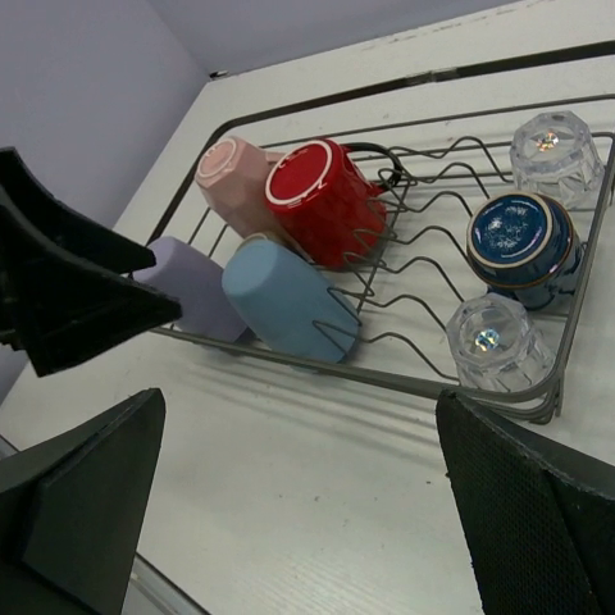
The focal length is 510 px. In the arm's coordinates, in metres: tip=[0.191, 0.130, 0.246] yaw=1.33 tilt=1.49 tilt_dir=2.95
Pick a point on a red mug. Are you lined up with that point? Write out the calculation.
Red mug: pixel (319, 195)
Going straight down, the gripper lands at: (506, 524)
Offset right in the picture ≈ -0.068 m
Offset up in the picture ≈ 0.242 m
Picture right, in the arm's axes = (cos(yaw), sin(yaw)) = (cos(1.33), sin(1.33)) = (0.238, 0.971)
Picture up, in the arm's axes = (-sin(yaw), cos(yaw)) = (-0.971, 0.238)
Move = offset right * picture right + offset up * picture up = -0.068 * (0.238, 0.971) + 0.242 * (-0.971, 0.238) = (-0.251, -0.008) m
New position = tip + move = (0.191, 0.130) + (-0.251, -0.008) = (-0.060, 0.122) m
Length of the move = sqrt((-0.251)^2 + (-0.008)^2) = 0.251 m
Lined up (within 0.02 m)? 0.251 >= 0.02, so no
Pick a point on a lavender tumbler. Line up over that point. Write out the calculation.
Lavender tumbler: pixel (182, 274)
Going straight down, the gripper lands at: (506, 524)
Offset right in the picture ≈ -0.204 m
Offset up in the picture ≈ 0.213 m
Picture right, in the arm's axes = (cos(yaw), sin(yaw)) = (cos(1.33), sin(1.33)) = (0.238, 0.971)
Picture up, in the arm's axes = (-sin(yaw), cos(yaw)) = (-0.971, 0.238)
Move = offset right * picture right + offset up * picture up = -0.204 * (0.238, 0.971) + 0.213 * (-0.971, 0.238) = (-0.255, -0.147) m
New position = tip + move = (0.191, 0.130) + (-0.255, -0.147) = (-0.064, -0.017) m
Length of the move = sqrt((-0.255)^2 + (-0.147)^2) = 0.294 m
Lined up before the move (within 0.02 m)? 0.294 >= 0.02, so no
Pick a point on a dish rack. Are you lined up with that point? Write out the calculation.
Dish rack: pixel (408, 287)
Going straight down, the gripper lands at: (506, 524)
Offset right in the picture ≈ -0.039 m
Offset up in the picture ≈ 0.201 m
Picture right, in the arm's axes = (cos(yaw), sin(yaw)) = (cos(1.33), sin(1.33)) = (0.238, 0.971)
Picture up, in the arm's axes = (-sin(yaw), cos(yaw)) = (-0.971, 0.238)
Move = offset right * picture right + offset up * picture up = -0.039 * (0.238, 0.971) + 0.201 * (-0.971, 0.238) = (-0.204, 0.010) m
New position = tip + move = (0.191, 0.130) + (-0.204, 0.010) = (-0.013, 0.140) m
Length of the move = sqrt((-0.204)^2 + 0.010^2) = 0.204 m
Lined up (within 0.02 m)? 0.204 >= 0.02, so no
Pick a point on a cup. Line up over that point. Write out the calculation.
Cup: pixel (290, 306)
Going straight down, the gripper lands at: (506, 524)
Offset right in the picture ≈ -0.098 m
Offset up in the picture ≈ 0.146 m
Picture right, in the arm's axes = (cos(yaw), sin(yaw)) = (cos(1.33), sin(1.33)) = (0.238, 0.971)
Picture up, in the arm's axes = (-sin(yaw), cos(yaw)) = (-0.971, 0.238)
Move = offset right * picture right + offset up * picture up = -0.098 * (0.238, 0.971) + 0.146 * (-0.971, 0.238) = (-0.165, -0.060) m
New position = tip + move = (0.191, 0.130) + (-0.165, -0.060) = (0.026, 0.070) m
Length of the move = sqrt((-0.165)^2 + (-0.060)^2) = 0.176 m
Lined up before the move (within 0.02 m)? 0.176 >= 0.02, so no
